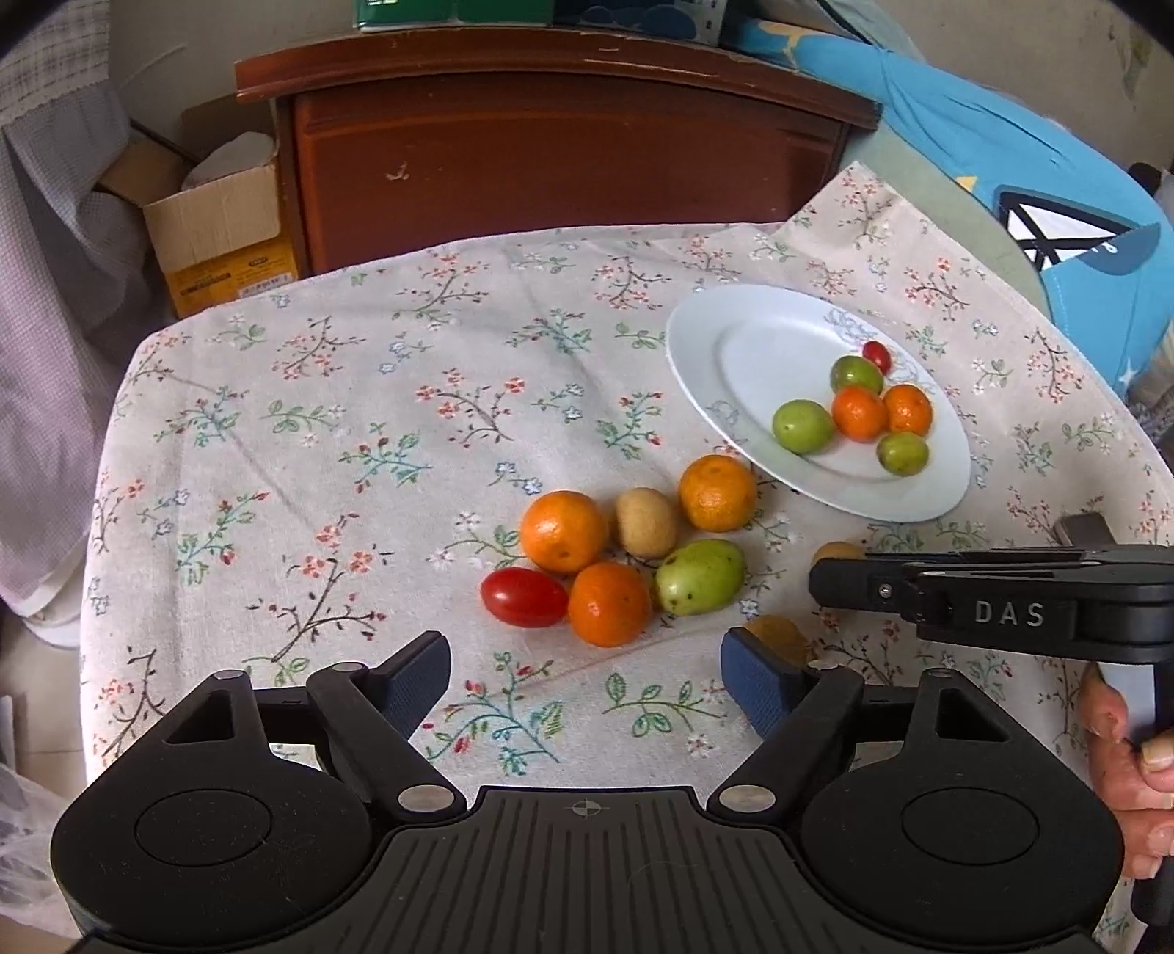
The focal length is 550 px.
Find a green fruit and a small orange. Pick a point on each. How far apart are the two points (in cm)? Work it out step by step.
Green fruit: at (703, 577), depth ≈ 19.5 cm
Small orange: at (609, 610), depth ≈ 18.3 cm
Offset in the image plane ≈ 3.6 cm
Depth offset = 19.5 - 18.3 = 1.2 cm
Straight-line distance = sqrt(offset in the image plane^2 + depth offset^2) = sqrt(3.6^2 + 1.2^2) = 3.8 cm
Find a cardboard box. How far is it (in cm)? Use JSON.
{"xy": [221, 243], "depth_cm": 35.3}
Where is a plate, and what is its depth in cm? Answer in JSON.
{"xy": [748, 349], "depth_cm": 31.8}
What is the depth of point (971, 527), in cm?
26.0
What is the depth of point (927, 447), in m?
0.260
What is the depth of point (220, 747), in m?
0.061
